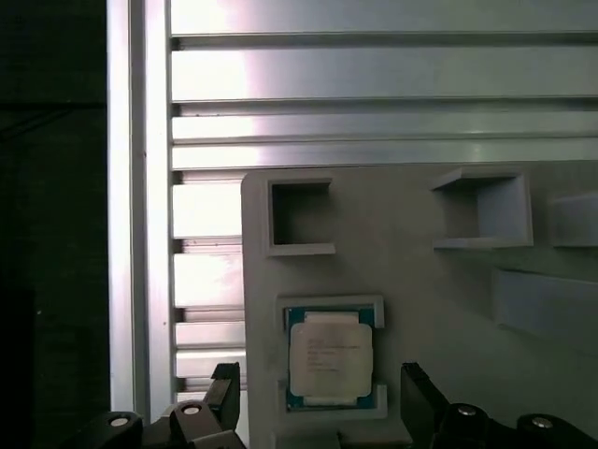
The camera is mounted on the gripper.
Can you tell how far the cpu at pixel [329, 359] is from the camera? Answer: 19.2 cm
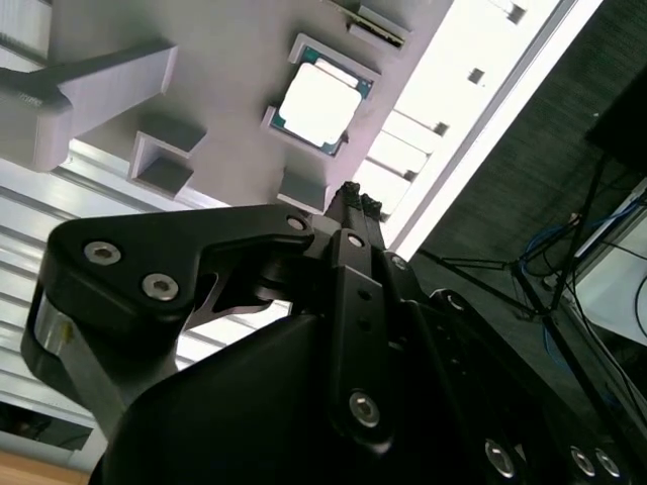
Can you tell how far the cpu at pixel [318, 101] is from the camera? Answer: 25.2 cm
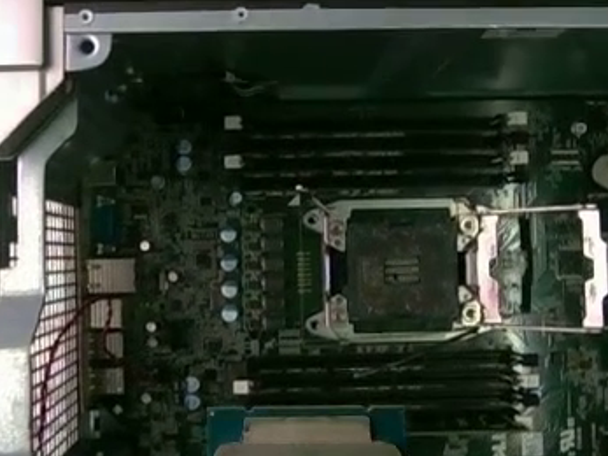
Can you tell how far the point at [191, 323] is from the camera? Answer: 36.4 cm
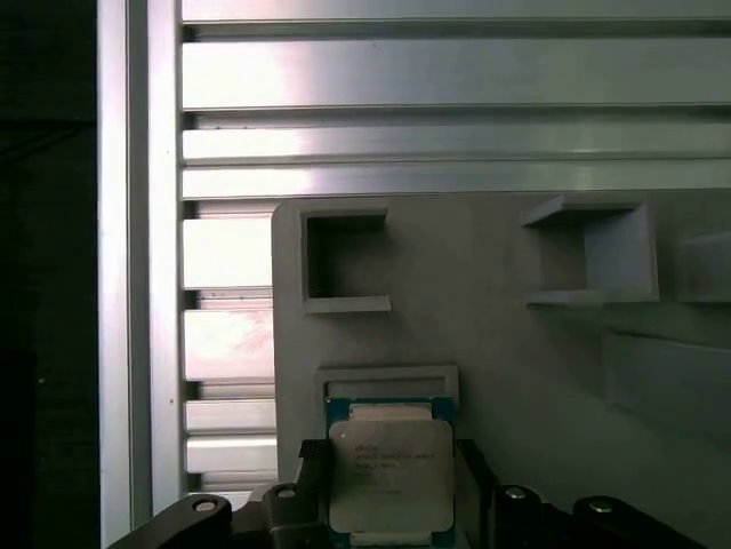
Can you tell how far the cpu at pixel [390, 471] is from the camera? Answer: 15.1 cm
